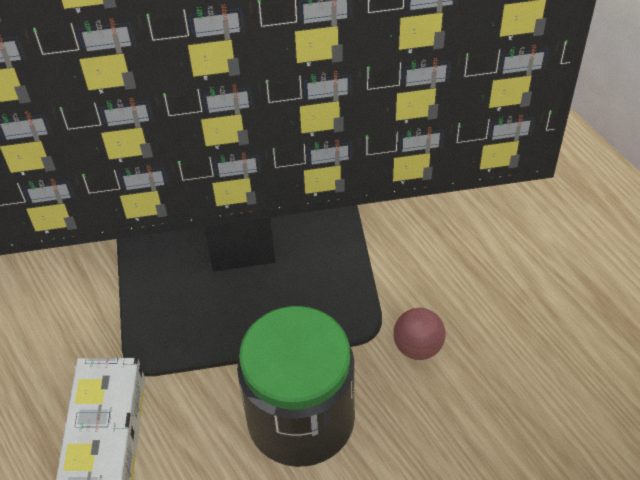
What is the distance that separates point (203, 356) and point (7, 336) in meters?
0.173

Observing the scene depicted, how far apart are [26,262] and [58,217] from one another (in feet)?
0.488

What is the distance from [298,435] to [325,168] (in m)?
0.204

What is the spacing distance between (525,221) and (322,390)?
12.21 inches

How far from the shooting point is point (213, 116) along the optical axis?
72.5 cm

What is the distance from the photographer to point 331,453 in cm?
78.5

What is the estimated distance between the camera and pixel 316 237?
2.990ft

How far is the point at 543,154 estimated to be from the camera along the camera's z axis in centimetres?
81.7

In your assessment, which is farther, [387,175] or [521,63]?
[387,175]

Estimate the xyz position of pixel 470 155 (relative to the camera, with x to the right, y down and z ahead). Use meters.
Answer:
(0.118, -0.066, 0.804)

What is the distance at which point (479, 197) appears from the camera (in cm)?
94.6

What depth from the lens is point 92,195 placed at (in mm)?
772

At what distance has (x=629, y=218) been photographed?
926mm

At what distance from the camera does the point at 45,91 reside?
2.236 feet

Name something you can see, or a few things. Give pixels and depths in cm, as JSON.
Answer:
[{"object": "jar", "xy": [297, 385], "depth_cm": 71.3}, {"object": "ball", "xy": [419, 333], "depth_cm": 81.5}]

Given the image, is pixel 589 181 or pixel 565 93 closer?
pixel 565 93

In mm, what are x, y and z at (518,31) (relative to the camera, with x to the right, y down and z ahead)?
(137, -144, 705)

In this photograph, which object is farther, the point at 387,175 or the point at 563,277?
the point at 563,277
